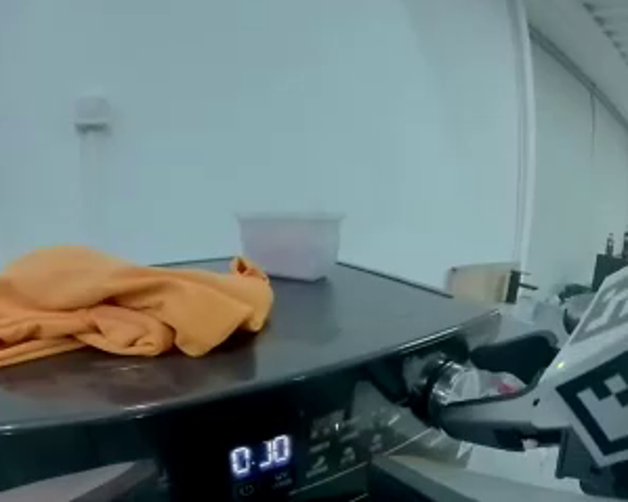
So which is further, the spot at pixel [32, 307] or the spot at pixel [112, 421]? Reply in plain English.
Between the spot at pixel [32, 307] and the spot at pixel [112, 421], the greater distance from the camera belongs to the spot at pixel [32, 307].

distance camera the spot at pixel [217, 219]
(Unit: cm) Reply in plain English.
The spot at pixel [217, 219] sits 91.2 cm from the camera.

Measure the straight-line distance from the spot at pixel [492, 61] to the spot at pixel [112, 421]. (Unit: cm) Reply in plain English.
Taking depth into account, the spot at pixel [492, 61] and the spot at pixel [112, 421] are 198.0 cm apart.

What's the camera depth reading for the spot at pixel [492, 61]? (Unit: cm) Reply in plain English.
The picture puts the spot at pixel [492, 61] at a depth of 146.0 cm.

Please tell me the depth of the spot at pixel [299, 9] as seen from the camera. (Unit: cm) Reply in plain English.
The distance between the lens and the spot at pixel [299, 9] is 95.5 cm.

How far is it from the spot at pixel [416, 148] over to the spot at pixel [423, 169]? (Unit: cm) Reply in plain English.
The spot at pixel [416, 148] and the spot at pixel [423, 169] sit about 8.7 cm from each other.

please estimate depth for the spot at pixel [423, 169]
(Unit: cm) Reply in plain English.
From the viewpoint of this photo, the spot at pixel [423, 169] is 127.2 cm away.

